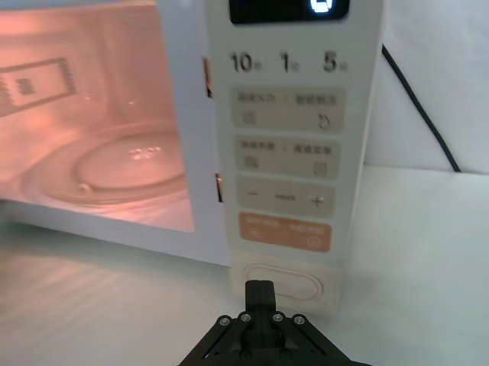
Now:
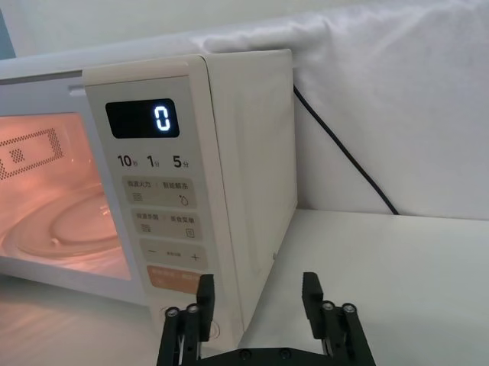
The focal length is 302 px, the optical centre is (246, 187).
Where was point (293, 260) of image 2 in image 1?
[358, 216]
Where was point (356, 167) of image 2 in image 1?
[424, 116]
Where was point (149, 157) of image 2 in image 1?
[284, 56]
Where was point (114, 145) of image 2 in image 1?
[230, 36]
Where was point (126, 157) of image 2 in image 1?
[245, 57]
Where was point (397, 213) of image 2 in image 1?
[459, 170]
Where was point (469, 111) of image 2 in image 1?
out of view
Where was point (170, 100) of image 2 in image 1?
out of view
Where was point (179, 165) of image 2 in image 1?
[332, 67]
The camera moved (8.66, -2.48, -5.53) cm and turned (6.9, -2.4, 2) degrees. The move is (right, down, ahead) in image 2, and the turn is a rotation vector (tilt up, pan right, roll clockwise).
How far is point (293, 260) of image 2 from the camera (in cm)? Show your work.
In image 1: (358, 216)
Lens distortion: small
Corrected for the turn = (358, 216) rotated by (-6.9, 2.4, -2) degrees = (377, 250)
Disparity in x = 377 - 293 = 84 px
Pixels from centre = 377 - 246 = 131 px
Depth = (focal length * move right - pixels from centre * move ahead) / disparity = (302 * 8.66 - 131 * (-5.53)) / 84 = (2615.32 - (-724.43)) / 84 = 3339.75 / 84 = 39.8 cm
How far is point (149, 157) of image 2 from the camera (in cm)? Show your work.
In image 1: (284, 56)
Lens distortion: small
Corrected for the turn = (284, 56) rotated by (-6.9, 2.4, -2) degrees = (291, 95)
Disparity in x = 291 - 149 = 142 px
Pixels from centre = 291 - 246 = 45 px
Depth = (focal length * move right - pixels from centre * move ahead) / disparity = (302 * 8.66 - 45 * (-5.53)) / 142 = (2615.32 - (-248.85)) / 142 = 2864.17 / 142 = 20.2 cm
